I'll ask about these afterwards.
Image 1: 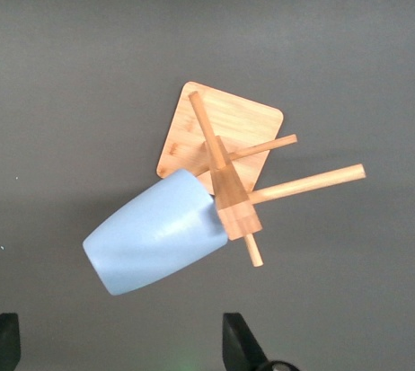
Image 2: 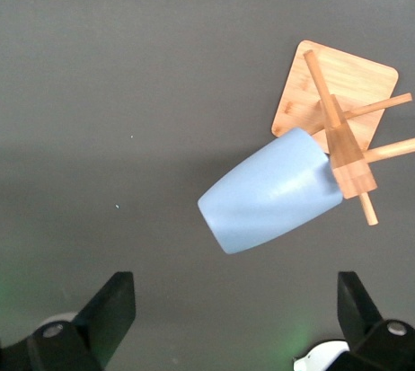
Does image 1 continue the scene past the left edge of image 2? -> no
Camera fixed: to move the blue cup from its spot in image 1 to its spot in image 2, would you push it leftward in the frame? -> no
